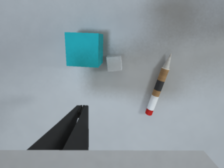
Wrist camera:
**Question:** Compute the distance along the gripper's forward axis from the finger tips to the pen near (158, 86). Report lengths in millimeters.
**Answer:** 54 mm

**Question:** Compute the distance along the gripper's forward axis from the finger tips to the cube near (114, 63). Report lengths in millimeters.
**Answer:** 52 mm

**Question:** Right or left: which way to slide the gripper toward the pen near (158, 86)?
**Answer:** right

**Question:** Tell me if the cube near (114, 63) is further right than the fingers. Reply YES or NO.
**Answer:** YES

